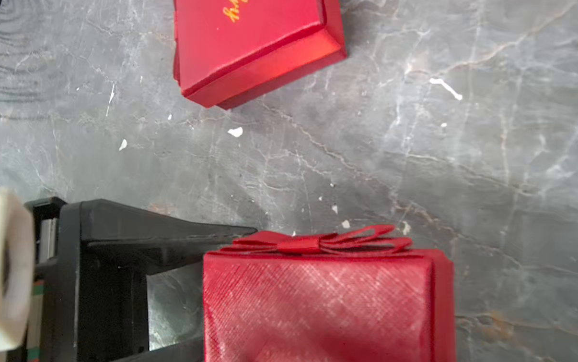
Hey, which is nearer the camera, the point at (537,116) or the point at (397,281)?
Answer:
the point at (397,281)
From the camera, how far is the box near (320,327)?
Answer:
3.6 inches
In this picture, how far from the camera is the point at (272,351)?
Answer:
3.9 inches
The point at (487,208) — depth?
Answer:
4.8 inches
Need depth of the point at (115,279) from the camera.
Answer:
6.6 inches
which one closer to camera, the point at (119,172) or the point at (332,321)?
Answer:
the point at (332,321)
How far would I have to move to get from the box near (320,327) to the point at (397,281) in a straight line?
Answer:
1.0 inches
